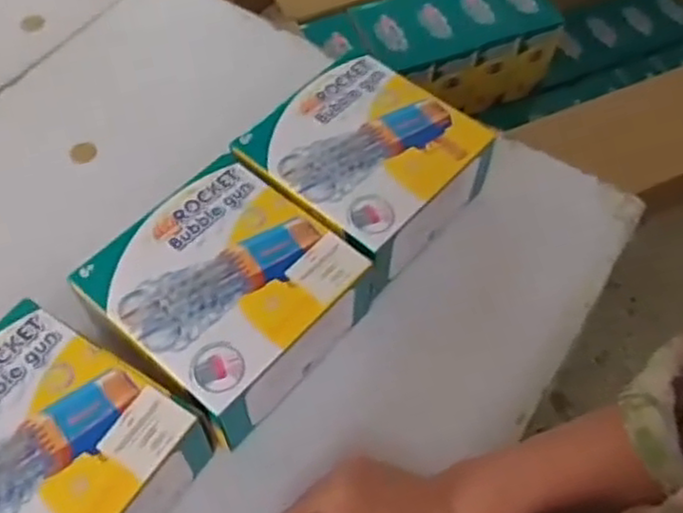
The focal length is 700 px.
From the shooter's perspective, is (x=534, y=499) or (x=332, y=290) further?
(x=332, y=290)

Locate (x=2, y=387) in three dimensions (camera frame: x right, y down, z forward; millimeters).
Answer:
(-226, 87, 465)

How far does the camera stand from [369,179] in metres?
0.56

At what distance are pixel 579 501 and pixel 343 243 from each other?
239mm

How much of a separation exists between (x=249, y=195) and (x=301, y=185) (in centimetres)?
4.2

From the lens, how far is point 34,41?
2.460 feet

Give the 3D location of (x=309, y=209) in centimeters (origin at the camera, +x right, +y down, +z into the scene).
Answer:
(-2.5, -3.7, 54.2)

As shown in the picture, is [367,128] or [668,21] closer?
[367,128]

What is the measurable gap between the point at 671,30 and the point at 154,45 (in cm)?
109.2

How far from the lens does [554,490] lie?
0.44 meters

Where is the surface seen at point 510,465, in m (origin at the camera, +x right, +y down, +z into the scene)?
(0.112, 0.139, 0.461)

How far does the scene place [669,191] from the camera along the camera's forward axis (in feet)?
5.11

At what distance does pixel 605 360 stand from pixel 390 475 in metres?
0.98

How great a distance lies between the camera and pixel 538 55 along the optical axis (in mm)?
1203

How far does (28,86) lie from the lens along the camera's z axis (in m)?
0.72

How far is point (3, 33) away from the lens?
755 millimetres

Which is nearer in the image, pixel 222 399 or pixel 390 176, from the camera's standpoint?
pixel 222 399

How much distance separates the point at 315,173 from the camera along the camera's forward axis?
563 millimetres

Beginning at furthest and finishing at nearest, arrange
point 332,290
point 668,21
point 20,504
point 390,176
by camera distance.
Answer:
point 668,21 > point 390,176 > point 332,290 > point 20,504

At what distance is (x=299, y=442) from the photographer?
22.68 inches

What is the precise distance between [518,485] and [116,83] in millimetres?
571

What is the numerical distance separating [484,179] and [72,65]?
0.45 m

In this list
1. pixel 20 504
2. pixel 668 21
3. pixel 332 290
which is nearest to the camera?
pixel 20 504
